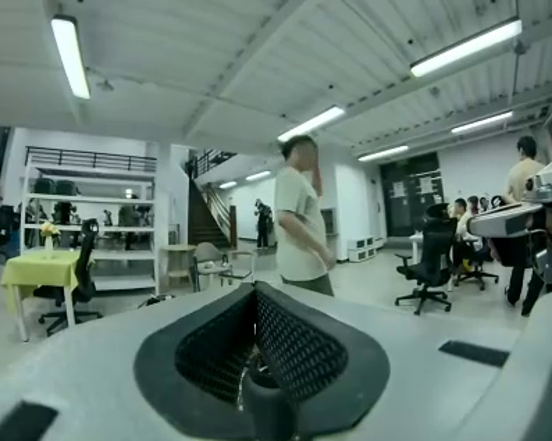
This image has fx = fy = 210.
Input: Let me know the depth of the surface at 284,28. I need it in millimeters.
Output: 1289 millimeters
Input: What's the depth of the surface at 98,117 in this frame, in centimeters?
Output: 244.2 centimeters
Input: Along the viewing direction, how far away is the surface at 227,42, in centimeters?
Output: 153.4 centimeters
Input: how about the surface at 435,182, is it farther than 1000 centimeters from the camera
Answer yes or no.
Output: no
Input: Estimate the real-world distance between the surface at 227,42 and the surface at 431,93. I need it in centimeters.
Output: 321.5 centimeters
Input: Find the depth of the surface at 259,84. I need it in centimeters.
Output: 233.1 centimeters
